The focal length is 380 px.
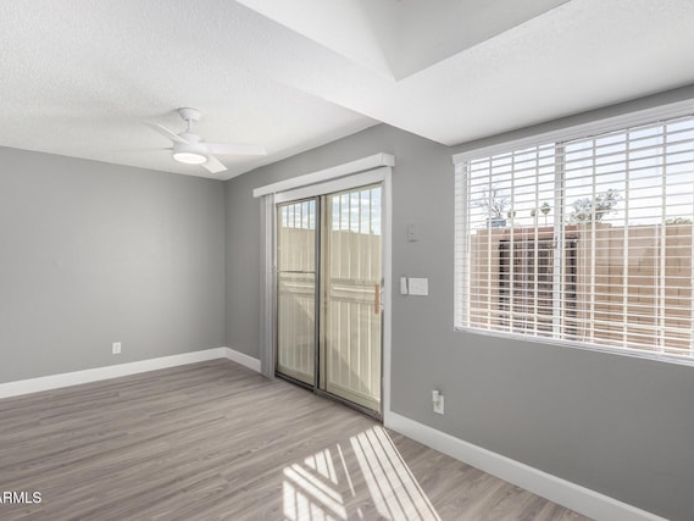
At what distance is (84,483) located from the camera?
7.49 ft

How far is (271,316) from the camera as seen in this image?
171 inches

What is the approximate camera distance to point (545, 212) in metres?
2.23

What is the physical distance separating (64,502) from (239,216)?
11.3ft

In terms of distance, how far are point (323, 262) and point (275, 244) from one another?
2.85 feet

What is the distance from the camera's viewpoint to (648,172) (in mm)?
1877

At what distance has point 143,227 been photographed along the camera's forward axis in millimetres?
4530

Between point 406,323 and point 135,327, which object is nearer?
point 406,323

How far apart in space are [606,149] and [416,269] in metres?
1.37

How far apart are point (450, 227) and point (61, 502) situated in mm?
2865

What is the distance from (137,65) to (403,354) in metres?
2.57

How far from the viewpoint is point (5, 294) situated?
3.69 meters

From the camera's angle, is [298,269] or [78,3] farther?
[298,269]

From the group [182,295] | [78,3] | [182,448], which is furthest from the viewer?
[182,295]

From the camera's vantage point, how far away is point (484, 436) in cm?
245

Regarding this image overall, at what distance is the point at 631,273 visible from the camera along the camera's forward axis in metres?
1.94

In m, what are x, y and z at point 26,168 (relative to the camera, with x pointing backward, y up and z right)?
(-3.79, 0.92, -3.25)

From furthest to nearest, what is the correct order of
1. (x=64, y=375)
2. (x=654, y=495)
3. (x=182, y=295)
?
(x=182, y=295), (x=64, y=375), (x=654, y=495)

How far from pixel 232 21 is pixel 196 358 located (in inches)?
175

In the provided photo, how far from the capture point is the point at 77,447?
2.71 metres

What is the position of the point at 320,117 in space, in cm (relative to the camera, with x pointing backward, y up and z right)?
(-295, 112, -21)

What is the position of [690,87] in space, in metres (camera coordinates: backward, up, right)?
(-1.75, 0.80, 1.59)

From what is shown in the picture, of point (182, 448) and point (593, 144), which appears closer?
point (593, 144)
